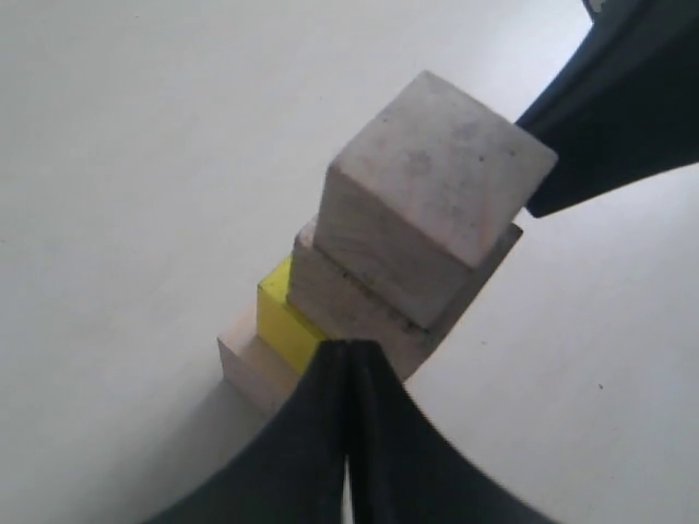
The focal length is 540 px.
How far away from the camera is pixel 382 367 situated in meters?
0.101

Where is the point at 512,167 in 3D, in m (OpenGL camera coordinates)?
(0.037, 0.016, -0.119)

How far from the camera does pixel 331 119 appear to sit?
0.414 metres

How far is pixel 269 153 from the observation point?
15.37 inches

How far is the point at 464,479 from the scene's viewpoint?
68 millimetres

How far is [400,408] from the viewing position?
8.7cm

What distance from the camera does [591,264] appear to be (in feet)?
1.277

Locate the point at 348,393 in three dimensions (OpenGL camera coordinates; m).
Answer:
(0.000, -0.028, -0.098)

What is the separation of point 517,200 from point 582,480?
271mm

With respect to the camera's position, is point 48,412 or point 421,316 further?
point 48,412

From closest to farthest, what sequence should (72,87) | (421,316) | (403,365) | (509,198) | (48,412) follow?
(509,198) → (421,316) → (403,365) → (48,412) → (72,87)

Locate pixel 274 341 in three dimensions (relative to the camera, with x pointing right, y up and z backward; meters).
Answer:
(-0.031, -0.044, -0.228)

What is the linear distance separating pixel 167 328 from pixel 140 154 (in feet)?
0.423

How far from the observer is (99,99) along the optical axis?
0.391 meters

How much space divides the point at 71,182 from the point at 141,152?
0.049 meters

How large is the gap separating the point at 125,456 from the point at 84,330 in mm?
76

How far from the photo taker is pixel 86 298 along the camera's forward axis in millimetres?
321

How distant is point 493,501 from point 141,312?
0.294 meters

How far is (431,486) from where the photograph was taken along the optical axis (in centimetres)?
6.6

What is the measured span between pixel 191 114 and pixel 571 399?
32.5 cm

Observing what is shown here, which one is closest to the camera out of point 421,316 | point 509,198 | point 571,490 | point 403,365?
point 509,198

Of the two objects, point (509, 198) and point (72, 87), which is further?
point (72, 87)
